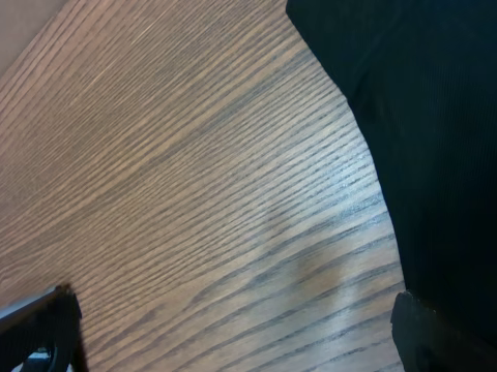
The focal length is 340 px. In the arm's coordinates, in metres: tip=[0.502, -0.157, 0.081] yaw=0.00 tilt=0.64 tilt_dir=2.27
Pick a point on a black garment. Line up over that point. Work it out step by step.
Black garment: pixel (446, 67)
Going straight down, the gripper lands at: (309, 259)
Gap right in the picture ~ 0.062 m
Gap up in the picture ~ 0.089 m
Picture right, in the arm's axes = (cos(yaw), sin(yaw)) = (cos(0.00), sin(0.00)) = (1.000, 0.000)
Picture up, in the arm's axes = (-sin(yaw), cos(yaw)) = (0.000, 1.000)
Move = gap right * picture right + gap up * picture up = 0.062 * (1.000, 0.000) + 0.089 * (0.000, 1.000) = (0.062, 0.089) m
Target = tip + move = (0.502, -0.157) + (0.062, 0.089) = (0.564, -0.068) m
Distance to move = sqrt(0.062**2 + 0.089**2) = 0.108 m
Already lined up (within 0.02 m)? 0.108 >= 0.02, so no
